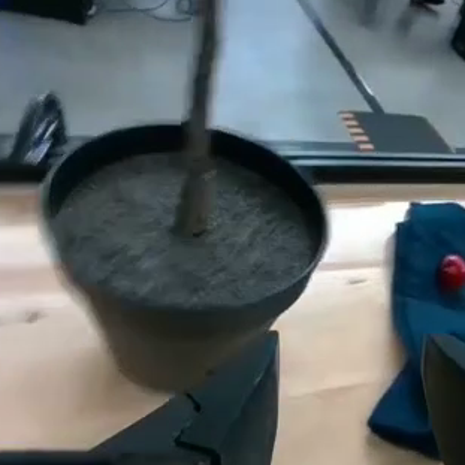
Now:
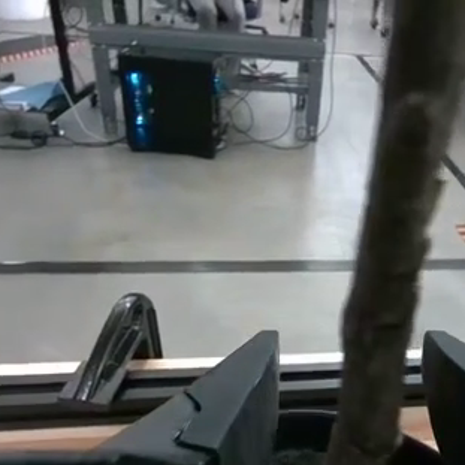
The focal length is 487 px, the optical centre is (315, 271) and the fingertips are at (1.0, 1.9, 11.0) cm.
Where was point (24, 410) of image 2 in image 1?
out of view
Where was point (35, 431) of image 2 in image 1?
out of view
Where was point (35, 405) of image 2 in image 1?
out of view
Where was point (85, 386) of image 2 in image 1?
[16, 152]
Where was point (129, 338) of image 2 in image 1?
[46, 125]
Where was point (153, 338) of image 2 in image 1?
[62, 130]
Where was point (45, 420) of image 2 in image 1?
out of view
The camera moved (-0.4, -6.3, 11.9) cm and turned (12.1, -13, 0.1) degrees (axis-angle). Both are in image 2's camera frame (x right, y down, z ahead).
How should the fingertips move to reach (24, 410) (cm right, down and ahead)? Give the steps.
Match in image 1: out of view, so can't triangulate
Depth ≈ 24.0 cm
Right of the camera ≈ -14.5 cm
Down from the camera ≈ 6.9 cm
From the fingertips = (right, down, depth) - fingertips = (-14.5, 6.9, 24.0) - (1.0, 1.9, 11.0) = (-15.5, 5.0, 13.0) cm
Would closing now pinch that exact spot? no
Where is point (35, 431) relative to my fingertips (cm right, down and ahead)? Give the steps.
Match in image 1: out of view, so can't triangulate
Depth ≈ 24.2 cm
Right of the camera ≈ -14.1 cm
Down from the camera ≈ 8.0 cm
From the fingertips = (right, down, depth) - fingertips = (-14.1, 8.0, 24.2) - (1.0, 1.9, 11.0) = (-15.1, 6.1, 13.2) cm
Would closing now pinch that exact spot? no
